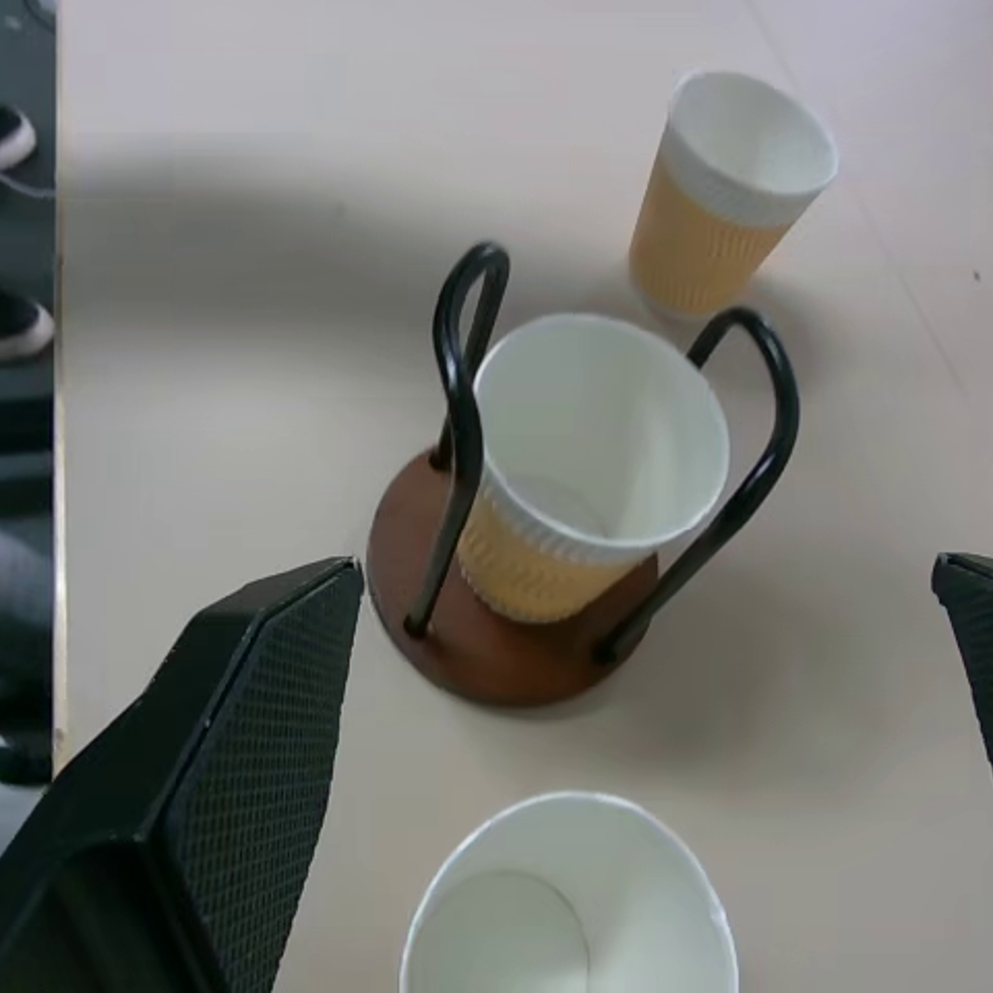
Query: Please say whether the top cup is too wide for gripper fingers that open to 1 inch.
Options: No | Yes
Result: Yes
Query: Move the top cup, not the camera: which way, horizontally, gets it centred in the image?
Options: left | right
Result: left
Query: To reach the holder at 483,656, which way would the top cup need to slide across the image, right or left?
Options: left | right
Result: left
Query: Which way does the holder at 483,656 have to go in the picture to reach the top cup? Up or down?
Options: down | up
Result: up
